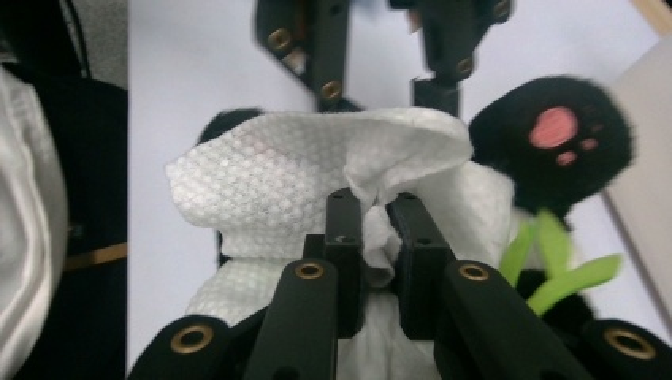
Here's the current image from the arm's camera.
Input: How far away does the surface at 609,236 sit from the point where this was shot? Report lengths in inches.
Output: Roughly 9.6 in from the viewpoint.
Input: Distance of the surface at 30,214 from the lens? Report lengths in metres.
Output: 0.241 m.
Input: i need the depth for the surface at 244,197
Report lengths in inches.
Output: About 3.8 in.
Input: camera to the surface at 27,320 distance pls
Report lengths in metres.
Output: 0.227 m from the camera.
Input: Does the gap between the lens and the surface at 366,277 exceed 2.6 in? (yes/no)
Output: yes
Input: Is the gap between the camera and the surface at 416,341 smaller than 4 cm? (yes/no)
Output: no
